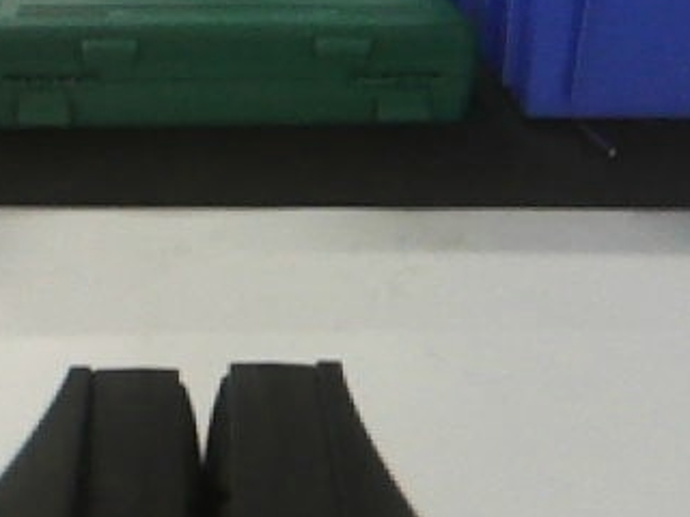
**Report the depth value at the white table near (658, 388).
[a] 138 centimeters
[b] 88 centimeters
[c] 56 centimeters**
c

**If I'm looking through this camera, how far away is the surface at (74, 222)?
[a] 68 centimeters
[b] 34 centimeters**
a

**Depth-wise, how much farther is the surface at (675, 166) than the surface at (33, 255)?
[a] 13 centimeters
[b] 18 centimeters**
a

**The surface at (100, 324) is how far from the camera?
[a] 114 centimeters
[b] 229 centimeters
[c] 57 centimeters**
c

**camera to the surface at (378, 332) distance pls
[a] 27 centimeters
[b] 58 centimeters**
b

